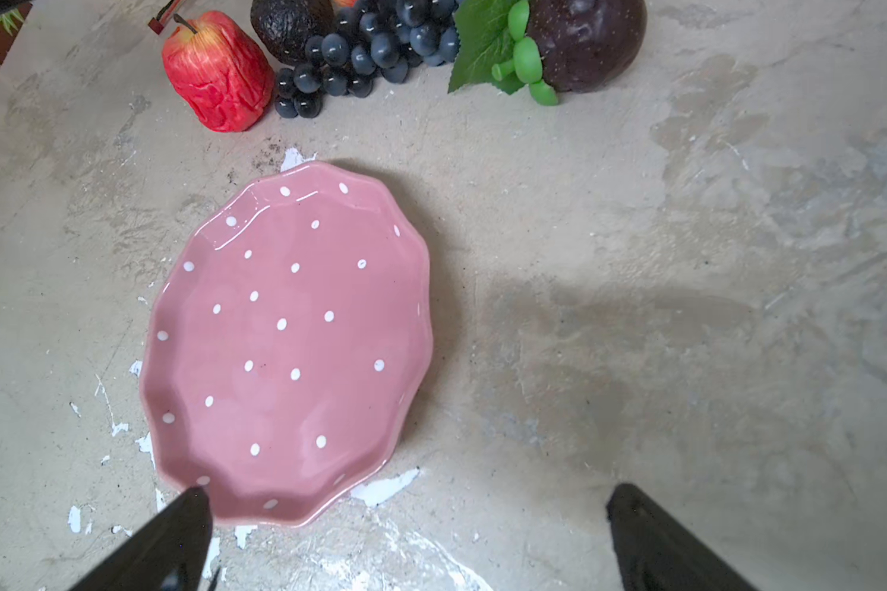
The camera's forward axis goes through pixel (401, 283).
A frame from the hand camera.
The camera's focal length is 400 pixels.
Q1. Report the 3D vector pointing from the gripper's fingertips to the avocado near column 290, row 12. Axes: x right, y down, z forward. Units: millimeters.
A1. (-79, -224, 180)

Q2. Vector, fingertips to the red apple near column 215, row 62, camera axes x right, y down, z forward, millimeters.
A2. (-130, -191, 178)

